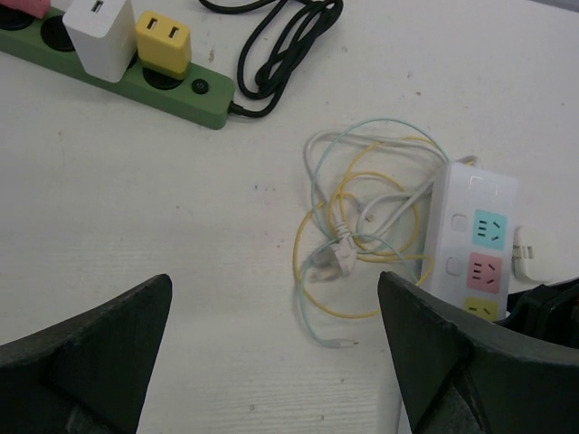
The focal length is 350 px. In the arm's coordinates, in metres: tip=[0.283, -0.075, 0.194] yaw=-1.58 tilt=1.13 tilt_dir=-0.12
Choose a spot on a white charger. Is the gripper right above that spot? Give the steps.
White charger: pixel (99, 26)
Where the gripper would land: (235, 301)
Gap right in the picture ≈ -0.120 m
Gap up in the picture ≈ 0.194 m
Picture right, in the arm's axes = (cos(yaw), sin(yaw)) = (cos(-1.58), sin(-1.58)) = (-0.009, -1.000)
Picture up, in the arm's axes = (-sin(yaw), cos(yaw)) = (1.000, -0.009)
Move = gap right × picture right + gap up × picture up = -0.120 × (-0.009, -1.000) + 0.194 × (1.000, -0.009) = (0.195, 0.118) m
Target = tip + move = (0.283, -0.075) + (0.195, 0.118) = (0.478, 0.043) m
Distance to move = √(0.195² + 0.118²) = 0.228 m
Lined up (within 0.02 m)? 0.228 ≥ 0.02, so no
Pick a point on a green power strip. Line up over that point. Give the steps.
Green power strip: pixel (205, 108)
Where the gripper would land: (235, 301)
Gap right in the picture ≈ -0.040 m
Gap up in the picture ≈ 0.175 m
Picture right, in the arm's axes = (cos(yaw), sin(yaw)) = (cos(-1.58), sin(-1.58)) = (-0.009, -1.000)
Picture up, in the arm's axes = (-sin(yaw), cos(yaw)) = (1.000, -0.009)
Move = gap right × picture right + gap up × picture up = -0.040 × (-0.009, -1.000) + 0.175 × (1.000, -0.009) = (0.175, 0.038) m
Target = tip + move = (0.283, -0.075) + (0.175, 0.038) = (0.458, -0.037) m
Distance to move = √(0.175² + 0.038²) = 0.179 m
Lined up to begin with (within 0.02 m)? 0.179 ≥ 0.02, so no
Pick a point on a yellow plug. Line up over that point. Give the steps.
Yellow plug: pixel (164, 38)
Where the gripper would land: (235, 301)
Gap right in the picture ≈ -0.076 m
Gap up in the picture ≈ 0.203 m
Picture right, in the arm's axes = (cos(yaw), sin(yaw)) = (cos(-1.58), sin(-1.58)) = (-0.009, -1.000)
Picture up, in the arm's axes = (-sin(yaw), cos(yaw)) = (1.000, -0.009)
Move = gap right × picture right + gap up × picture up = -0.076 × (-0.009, -1.000) + 0.203 × (1.000, -0.009) = (0.204, 0.074) m
Target = tip + move = (0.283, -0.075) + (0.204, 0.074) = (0.487, -0.001) m
Distance to move = √(0.204² + 0.074²) = 0.217 m
Lined up to begin with (within 0.02 m)? 0.217 ≥ 0.02, so no
